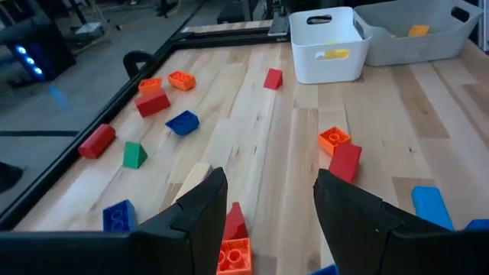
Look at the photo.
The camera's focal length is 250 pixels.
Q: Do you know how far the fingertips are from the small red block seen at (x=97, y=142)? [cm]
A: approx 40 cm
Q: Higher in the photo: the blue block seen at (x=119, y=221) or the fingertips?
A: the fingertips
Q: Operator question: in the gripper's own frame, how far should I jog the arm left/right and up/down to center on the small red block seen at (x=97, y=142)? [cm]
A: left: 26 cm / down: 9 cm
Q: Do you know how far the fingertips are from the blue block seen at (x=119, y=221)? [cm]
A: approx 25 cm
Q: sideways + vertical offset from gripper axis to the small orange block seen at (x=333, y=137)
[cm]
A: right: 11 cm / down: 6 cm
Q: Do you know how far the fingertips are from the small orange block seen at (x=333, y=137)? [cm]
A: approx 26 cm
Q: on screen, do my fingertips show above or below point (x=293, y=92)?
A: below
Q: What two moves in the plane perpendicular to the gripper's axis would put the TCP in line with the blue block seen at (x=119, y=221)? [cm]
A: left: 16 cm / down: 13 cm
